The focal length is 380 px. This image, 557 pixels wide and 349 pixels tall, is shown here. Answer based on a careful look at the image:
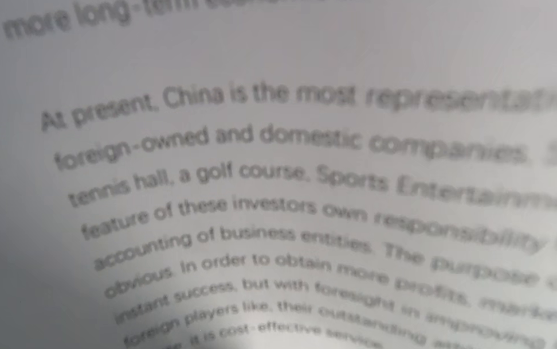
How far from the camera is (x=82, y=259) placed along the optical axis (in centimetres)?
6.8

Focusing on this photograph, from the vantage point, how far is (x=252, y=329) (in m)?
0.092

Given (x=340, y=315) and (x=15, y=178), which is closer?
(x=15, y=178)

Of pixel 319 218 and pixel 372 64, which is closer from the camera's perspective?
pixel 372 64

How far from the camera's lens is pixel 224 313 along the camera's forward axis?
87 mm

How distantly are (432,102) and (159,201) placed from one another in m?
0.047

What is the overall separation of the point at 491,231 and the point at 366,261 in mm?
23

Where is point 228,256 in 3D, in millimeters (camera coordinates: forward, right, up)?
(82, -11, -17)

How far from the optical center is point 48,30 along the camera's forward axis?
0.162 feet

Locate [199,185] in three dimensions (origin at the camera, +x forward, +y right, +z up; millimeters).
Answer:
(72, -15, -2)

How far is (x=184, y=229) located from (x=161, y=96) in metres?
0.027

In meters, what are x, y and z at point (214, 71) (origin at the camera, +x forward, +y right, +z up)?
(0.058, -0.010, 0.014)

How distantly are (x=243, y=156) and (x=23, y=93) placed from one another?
0.117 feet

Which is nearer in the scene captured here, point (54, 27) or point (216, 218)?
point (54, 27)

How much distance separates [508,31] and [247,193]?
0.045m

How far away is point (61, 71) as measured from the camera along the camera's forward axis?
5.2 centimetres

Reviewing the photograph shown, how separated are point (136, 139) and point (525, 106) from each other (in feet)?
0.180

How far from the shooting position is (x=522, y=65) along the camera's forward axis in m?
0.052

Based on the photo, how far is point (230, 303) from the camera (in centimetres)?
8.7

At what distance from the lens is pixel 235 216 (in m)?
0.077

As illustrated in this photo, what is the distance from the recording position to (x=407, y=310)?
0.268 ft
